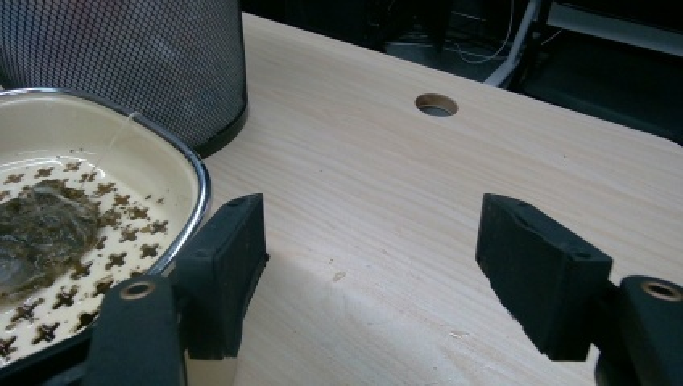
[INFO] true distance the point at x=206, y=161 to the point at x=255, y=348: 18.0 cm
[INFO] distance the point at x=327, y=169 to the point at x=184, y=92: 13.5 cm
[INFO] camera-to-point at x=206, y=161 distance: 31.9 cm
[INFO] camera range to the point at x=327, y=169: 31.7 cm
